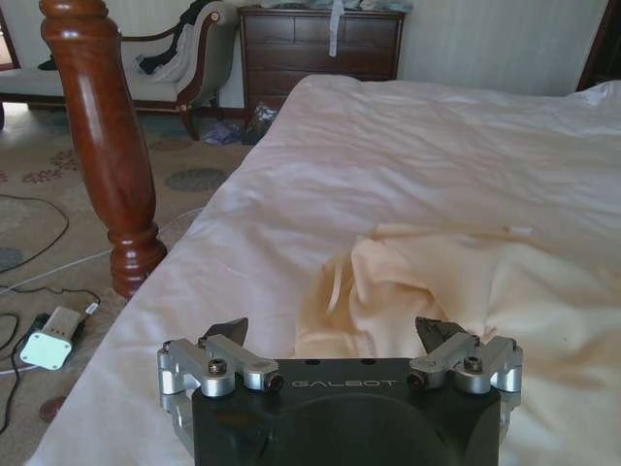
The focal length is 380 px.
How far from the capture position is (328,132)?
0.836 meters

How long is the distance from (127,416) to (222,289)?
0.137m

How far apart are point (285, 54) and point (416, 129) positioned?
2.266 meters

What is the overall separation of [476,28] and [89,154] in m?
3.384

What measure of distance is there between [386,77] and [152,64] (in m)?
1.830

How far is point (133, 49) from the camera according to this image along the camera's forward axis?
10.323 ft

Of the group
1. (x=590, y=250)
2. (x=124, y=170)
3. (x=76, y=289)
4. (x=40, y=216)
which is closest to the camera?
(x=590, y=250)

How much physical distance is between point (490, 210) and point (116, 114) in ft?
1.769

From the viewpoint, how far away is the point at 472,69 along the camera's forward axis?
3.202 metres

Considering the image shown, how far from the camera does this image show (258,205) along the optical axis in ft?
1.736

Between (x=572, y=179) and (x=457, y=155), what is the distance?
19.3cm

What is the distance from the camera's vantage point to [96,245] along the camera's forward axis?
1580mm

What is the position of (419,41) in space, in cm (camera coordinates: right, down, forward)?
(87.9, -162.0, 312.8)

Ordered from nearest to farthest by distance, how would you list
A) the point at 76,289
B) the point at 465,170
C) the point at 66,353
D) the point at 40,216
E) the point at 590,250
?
the point at 590,250 → the point at 465,170 → the point at 66,353 → the point at 76,289 → the point at 40,216

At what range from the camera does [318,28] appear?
8.893 feet

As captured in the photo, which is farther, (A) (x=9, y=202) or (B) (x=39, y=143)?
(B) (x=39, y=143)

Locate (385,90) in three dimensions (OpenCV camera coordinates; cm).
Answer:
(25.6, -51.7, 133.8)

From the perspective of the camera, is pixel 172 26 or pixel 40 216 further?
pixel 172 26

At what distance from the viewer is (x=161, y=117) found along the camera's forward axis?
341.8cm

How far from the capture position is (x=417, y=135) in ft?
2.767

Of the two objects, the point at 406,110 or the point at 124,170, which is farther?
the point at 406,110

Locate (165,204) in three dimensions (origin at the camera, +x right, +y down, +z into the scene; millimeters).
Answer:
(-760, -175, 1970)

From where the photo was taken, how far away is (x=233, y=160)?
255.8 centimetres
